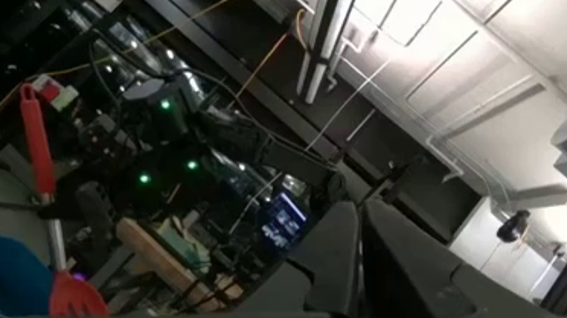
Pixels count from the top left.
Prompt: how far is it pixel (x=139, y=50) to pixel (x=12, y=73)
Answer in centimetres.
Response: About 113.2 centimetres.

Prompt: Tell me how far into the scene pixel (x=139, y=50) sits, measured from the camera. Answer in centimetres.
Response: Somewhere near 499.8 centimetres.

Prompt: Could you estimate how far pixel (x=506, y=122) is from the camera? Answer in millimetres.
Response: Close to 4059 millimetres.

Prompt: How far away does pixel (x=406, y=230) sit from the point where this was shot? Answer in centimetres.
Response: Maybe 8.7 centimetres.

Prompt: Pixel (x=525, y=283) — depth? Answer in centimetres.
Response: 497.0 centimetres, roughly.

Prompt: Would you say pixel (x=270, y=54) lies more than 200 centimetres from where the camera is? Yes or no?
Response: yes

